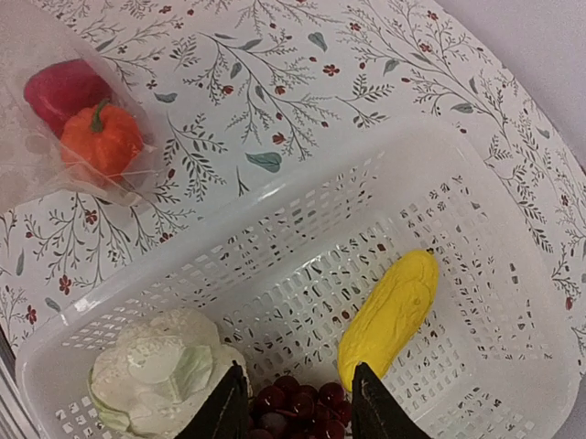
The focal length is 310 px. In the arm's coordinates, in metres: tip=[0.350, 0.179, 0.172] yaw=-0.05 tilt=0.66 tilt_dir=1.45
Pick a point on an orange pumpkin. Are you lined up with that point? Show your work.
Orange pumpkin: at (103, 136)
Where the gripper would land, going straight down: (288, 323)
Error right in the picture ~ -0.154 m
Error up in the picture ~ 0.149 m
Picture right, in the arm's axes = (cos(yaw), sin(yaw)) = (cos(-0.05), sin(-0.05)) = (0.999, -0.050)
Picture up, in the arm's axes = (-sin(yaw), cos(yaw)) = (0.050, 0.999)
Move = error right * picture right + error up * picture up = -0.154 * (0.999, -0.050) + 0.149 * (0.050, 0.999) = (-0.146, 0.157) m
New position = tip + move = (0.350, 0.179) + (-0.146, 0.157) = (0.204, 0.336) m
Length of the move = sqrt((-0.146)**2 + 0.157**2) = 0.214 m
Lined up (within 0.02 m)? 0.214 >= 0.02, so no
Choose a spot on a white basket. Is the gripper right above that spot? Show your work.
White basket: at (281, 267)
Where the gripper would land, going straight down: (288, 323)
Error right in the picture ~ -0.004 m
Error up in the picture ~ 0.047 m
Picture right, in the arm's axes = (cos(yaw), sin(yaw)) = (cos(-0.05), sin(-0.05)) = (0.999, -0.050)
Picture up, in the arm's axes = (-sin(yaw), cos(yaw)) = (0.050, 0.999)
Move = error right * picture right + error up * picture up = -0.004 * (0.999, -0.050) + 0.047 * (0.050, 0.999) = (-0.002, 0.047) m
New position = tip + move = (0.350, 0.179) + (-0.002, 0.047) = (0.348, 0.226) m
Length of the move = sqrt((-0.002)**2 + 0.047**2) = 0.047 m
Lined up (within 0.02 m)? 0.047 >= 0.02, so no
